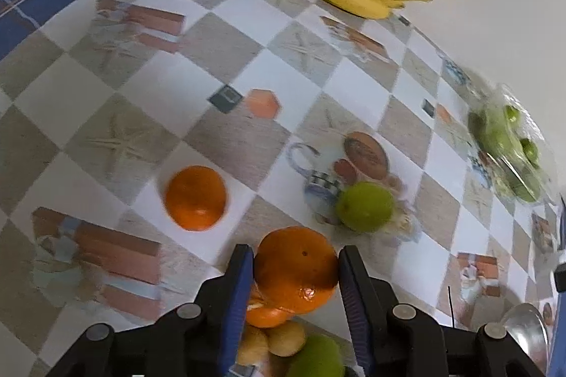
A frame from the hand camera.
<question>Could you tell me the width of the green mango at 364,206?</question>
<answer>4.2 cm</answer>
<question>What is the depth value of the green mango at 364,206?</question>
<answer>21.5 cm</answer>
